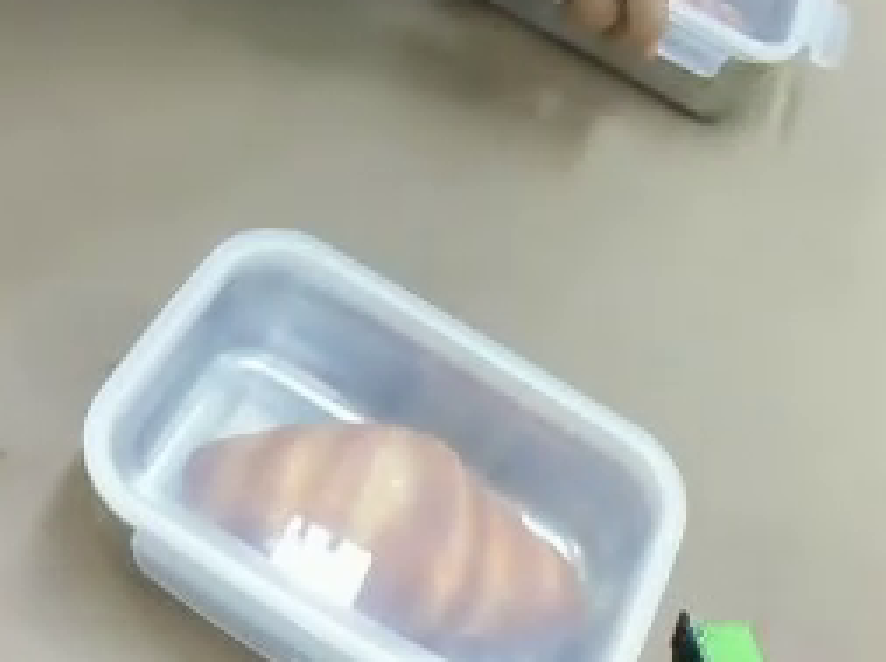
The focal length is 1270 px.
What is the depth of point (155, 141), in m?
0.556
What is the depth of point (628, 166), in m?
0.624
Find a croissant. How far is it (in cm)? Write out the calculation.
Location: (460, 579)
Edge pixels: (249, 434), (573, 630)
Span in pixels = √((573 - 249)² + (630 - 434)²) = 379 px
Physical span ≈ 13.7 cm
Distance from the camera = focal length · physical span / span in pixels = 1270 · 13.7 / 379 = 45.9 cm
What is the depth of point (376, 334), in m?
0.463
